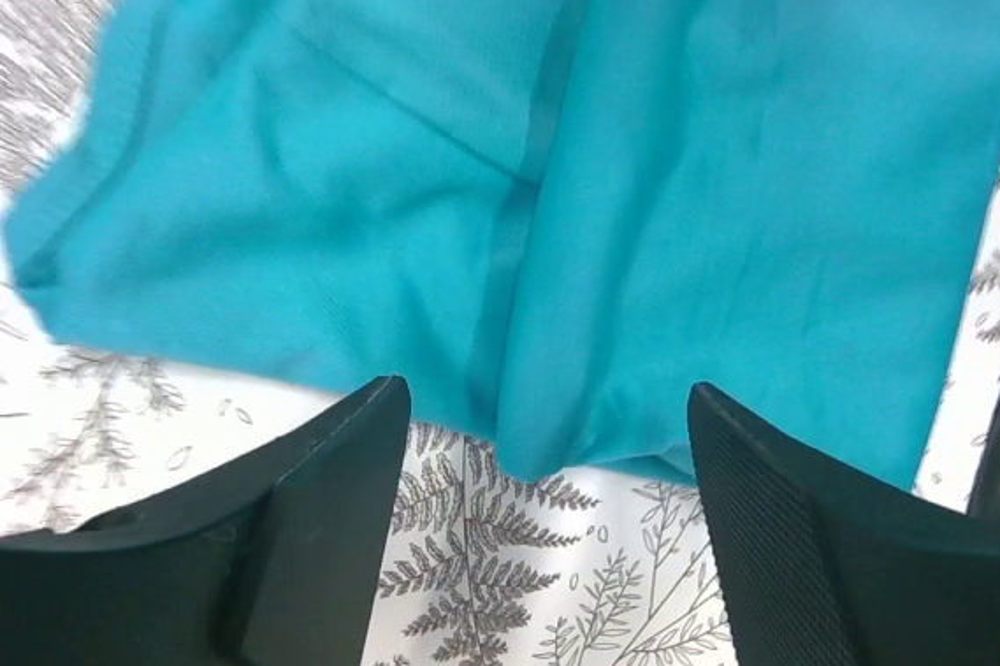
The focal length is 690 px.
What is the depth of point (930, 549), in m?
0.06
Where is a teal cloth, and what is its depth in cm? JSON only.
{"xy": [559, 155], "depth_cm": 17.8}
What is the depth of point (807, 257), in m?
0.20
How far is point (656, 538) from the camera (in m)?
0.22
